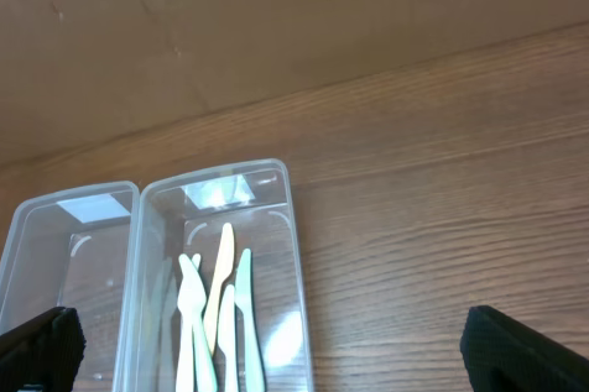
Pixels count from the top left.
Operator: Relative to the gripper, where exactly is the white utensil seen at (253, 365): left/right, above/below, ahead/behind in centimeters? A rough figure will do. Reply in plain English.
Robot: In the tool frame, the white utensil seen at (253, 365) is offset from the fingertips by 2 cm left, 31 cm down and 25 cm forward.
